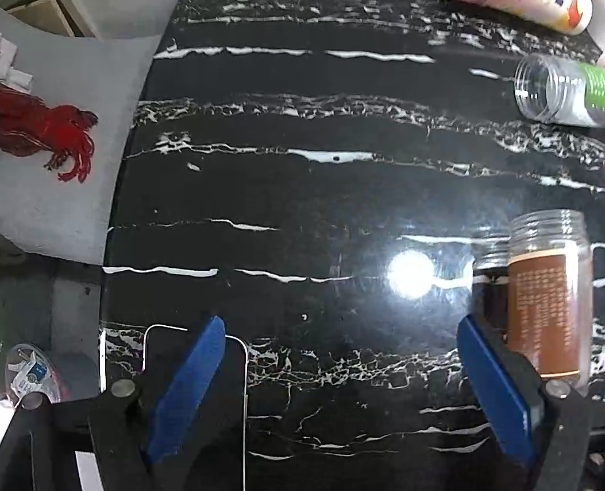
1. quick q: pixel (473, 347) farther from cam than pixel (369, 432)? Answer yes or no.
no
2. quick q: pixel (374, 486) farther from cam than pixel (117, 227)? Answer yes or no.
no
3. Can you tell how far pixel (359, 261) is from the camera, in cm? Roughly is fine. Reply in plain English.
Looking through the camera, pixel (359, 261) is about 23 cm away.
4. Report the depth value at pixel (183, 487). In cm, please. Roughly is fine. Reply in plain English.
The scene depth at pixel (183, 487) is 20 cm.
